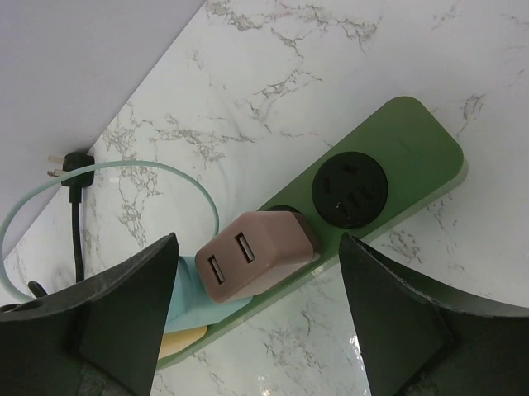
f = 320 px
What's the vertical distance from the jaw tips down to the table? 5.6 cm
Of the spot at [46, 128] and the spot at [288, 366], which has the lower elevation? the spot at [288, 366]
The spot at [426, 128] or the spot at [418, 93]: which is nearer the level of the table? the spot at [418, 93]
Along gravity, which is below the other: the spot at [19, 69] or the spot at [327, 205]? the spot at [327, 205]
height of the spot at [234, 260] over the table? 7.6 cm
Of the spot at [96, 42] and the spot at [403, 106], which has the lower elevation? the spot at [403, 106]
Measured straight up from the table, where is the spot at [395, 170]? 3.1 cm
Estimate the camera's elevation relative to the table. 18.0 cm
